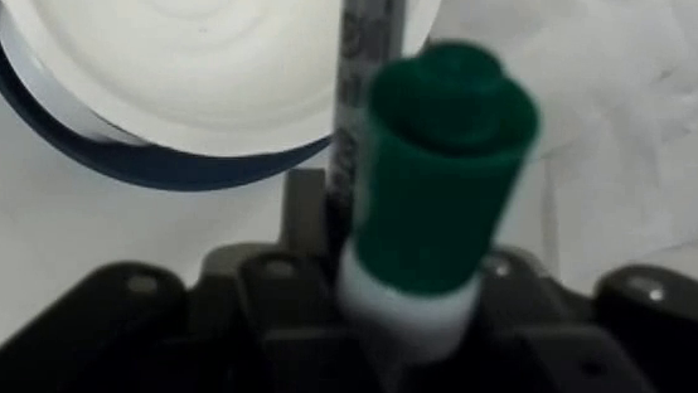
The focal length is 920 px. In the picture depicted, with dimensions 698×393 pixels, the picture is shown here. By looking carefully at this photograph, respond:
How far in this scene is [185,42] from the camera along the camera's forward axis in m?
0.353

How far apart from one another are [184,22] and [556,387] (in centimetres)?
28.0

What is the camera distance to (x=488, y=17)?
44.8 centimetres

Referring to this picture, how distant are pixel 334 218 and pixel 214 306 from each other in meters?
0.025

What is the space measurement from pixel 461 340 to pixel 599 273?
16.52 inches

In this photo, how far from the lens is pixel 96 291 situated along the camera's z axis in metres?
0.118

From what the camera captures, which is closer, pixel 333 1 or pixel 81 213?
pixel 333 1

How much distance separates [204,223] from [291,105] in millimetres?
107

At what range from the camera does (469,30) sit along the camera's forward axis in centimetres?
44.7

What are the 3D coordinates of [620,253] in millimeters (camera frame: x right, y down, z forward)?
(141, 29, 532)

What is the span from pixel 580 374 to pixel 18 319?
1.103 ft

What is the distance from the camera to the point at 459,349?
0.418 ft

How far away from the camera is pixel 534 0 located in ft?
1.495

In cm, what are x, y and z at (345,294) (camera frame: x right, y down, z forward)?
(-0.1, 1.2, 12.0)

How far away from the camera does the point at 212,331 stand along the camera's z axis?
0.122 metres

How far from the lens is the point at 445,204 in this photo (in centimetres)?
10.3

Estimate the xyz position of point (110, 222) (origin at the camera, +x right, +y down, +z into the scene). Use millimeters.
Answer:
(-105, 12, 398)

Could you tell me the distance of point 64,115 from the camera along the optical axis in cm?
30.4
